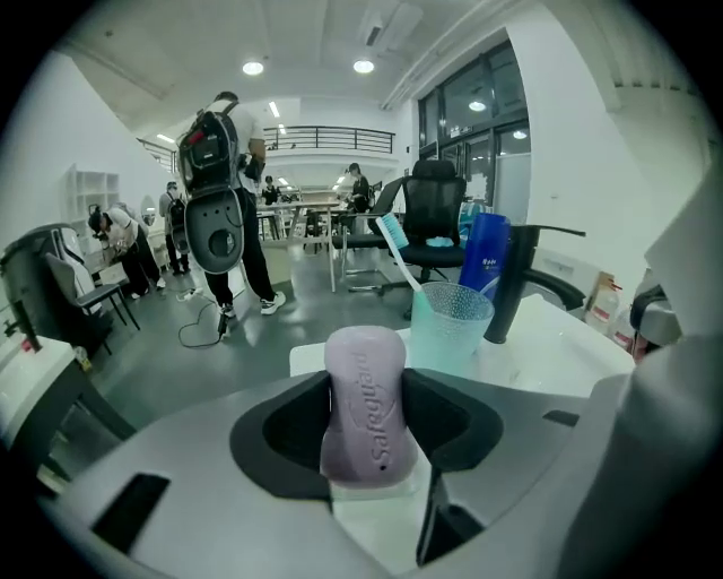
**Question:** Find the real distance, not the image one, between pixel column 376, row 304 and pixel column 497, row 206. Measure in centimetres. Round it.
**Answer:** They're about 300 centimetres apart.

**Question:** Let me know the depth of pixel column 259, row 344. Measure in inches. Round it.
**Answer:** Around 34 inches.

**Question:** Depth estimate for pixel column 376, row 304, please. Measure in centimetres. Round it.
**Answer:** 127 centimetres or so.

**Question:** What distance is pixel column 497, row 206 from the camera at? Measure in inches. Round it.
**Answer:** The depth is 94 inches.

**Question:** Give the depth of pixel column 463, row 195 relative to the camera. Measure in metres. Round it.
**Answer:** It's 1.11 metres away.

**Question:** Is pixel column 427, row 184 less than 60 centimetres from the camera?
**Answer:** No

